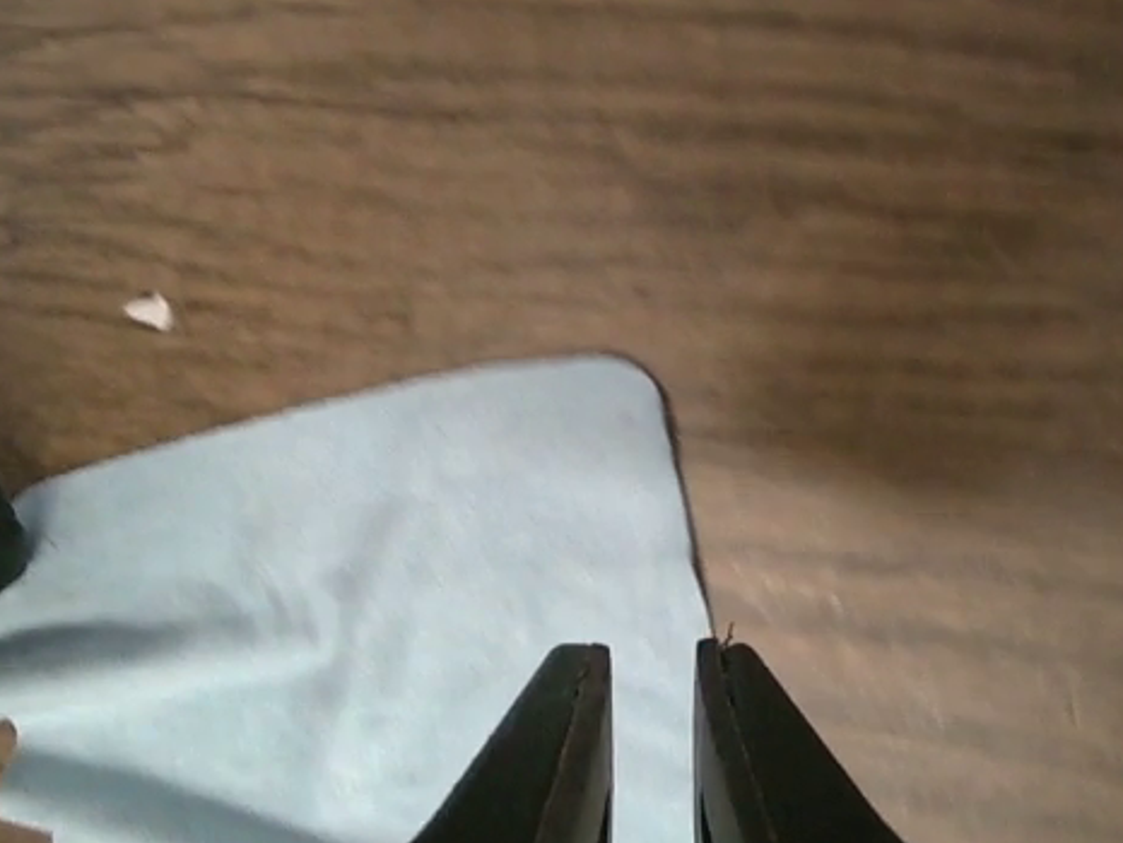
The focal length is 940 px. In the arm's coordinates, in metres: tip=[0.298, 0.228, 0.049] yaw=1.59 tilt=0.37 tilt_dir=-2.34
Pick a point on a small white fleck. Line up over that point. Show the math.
Small white fleck: pixel (153, 311)
Where the gripper would land: (718, 564)
Error right in the picture ≈ -0.089 m
Error up in the picture ≈ 0.032 m
Picture right, in the arm's axes = (cos(yaw), sin(yaw)) = (cos(1.59), sin(1.59)) = (-0.019, 1.000)
Picture up, in the arm's axes = (-sin(yaw), cos(yaw)) = (-1.000, -0.019)
Move = error right × picture right + error up × picture up = -0.089 × (-0.019, 1.000) + 0.032 × (-1.000, -0.019) = (-0.030, -0.090) m
Goal = tip + move = (0.298, 0.228) + (-0.030, -0.090) = (0.268, 0.138) m
Length of the move = √((-0.030)² + (-0.090)²) = 0.095 m
Lined up to begin with (within 0.02 m)? 0.095 ≥ 0.02, so no
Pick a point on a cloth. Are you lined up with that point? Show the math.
Cloth: pixel (271, 625)
Where the gripper would land: (718, 564)
Error right in the picture ≈ -0.072 m
Error up in the picture ≈ -0.019 m
Picture right, in the arm's axes = (cos(yaw), sin(yaw)) = (cos(1.59), sin(1.59)) = (-0.019, 1.000)
Picture up, in the arm's axes = (-sin(yaw), cos(yaw)) = (-1.000, -0.019)
Move = error right × picture right + error up × picture up = -0.072 × (-0.019, 1.000) + (-0.019) × (-1.000, -0.019) = (0.020, -0.072) m
Goal = tip + move = (0.298, 0.228) + (0.020, -0.072) = (0.318, 0.156) m
Length of the move = √(0.020² + (-0.072)²) = 0.075 m
Lined up (within 0.02 m)? 0.075 ≥ 0.02, so no
